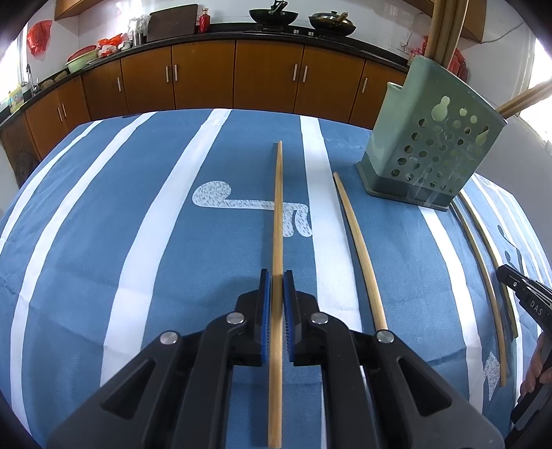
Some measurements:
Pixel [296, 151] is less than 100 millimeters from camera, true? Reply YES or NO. NO
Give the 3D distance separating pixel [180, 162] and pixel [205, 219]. They're about 85 millimeters apart.
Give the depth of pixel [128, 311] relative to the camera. I'd estimate 102 millimeters.
